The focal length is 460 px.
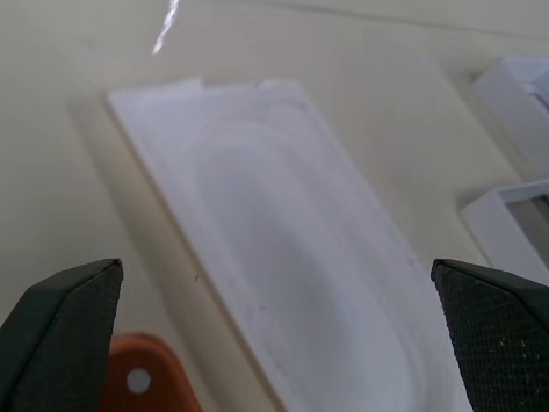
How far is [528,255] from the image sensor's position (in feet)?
0.775

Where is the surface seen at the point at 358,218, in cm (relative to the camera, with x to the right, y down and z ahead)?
(3.7, 0.6, 21.0)

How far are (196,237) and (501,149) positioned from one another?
24.7 cm

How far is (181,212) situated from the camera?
16.4cm

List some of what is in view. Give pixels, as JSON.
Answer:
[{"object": "lid", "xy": [533, 82]}]

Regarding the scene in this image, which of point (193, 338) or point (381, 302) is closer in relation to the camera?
point (193, 338)

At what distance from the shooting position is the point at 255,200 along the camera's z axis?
186 mm

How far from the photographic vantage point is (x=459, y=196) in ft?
0.861

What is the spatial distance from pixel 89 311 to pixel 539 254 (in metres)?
0.262

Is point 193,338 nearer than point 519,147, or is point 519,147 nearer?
point 193,338

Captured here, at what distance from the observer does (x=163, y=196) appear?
16.4 cm

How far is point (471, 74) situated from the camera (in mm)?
364

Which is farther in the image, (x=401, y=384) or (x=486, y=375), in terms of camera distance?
(x=401, y=384)

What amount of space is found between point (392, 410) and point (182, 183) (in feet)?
0.366

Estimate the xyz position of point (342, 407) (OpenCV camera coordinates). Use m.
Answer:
(0.023, 0.068, 0.151)

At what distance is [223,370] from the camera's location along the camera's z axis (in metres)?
0.139

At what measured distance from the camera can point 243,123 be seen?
0.680 feet

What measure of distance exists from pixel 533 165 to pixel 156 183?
27.7 cm
